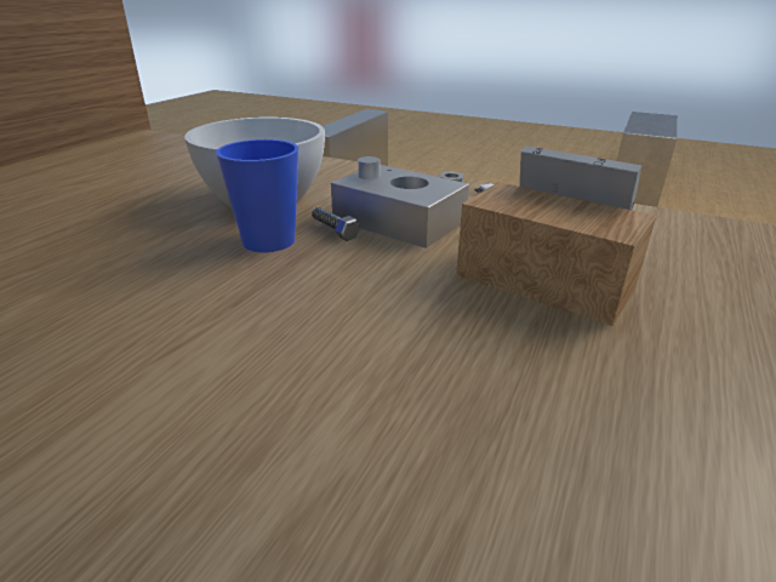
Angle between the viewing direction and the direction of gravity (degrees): 59
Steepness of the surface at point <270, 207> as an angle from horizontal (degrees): 83
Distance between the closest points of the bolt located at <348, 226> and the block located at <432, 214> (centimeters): 0.7
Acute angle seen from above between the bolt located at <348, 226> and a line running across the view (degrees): 49
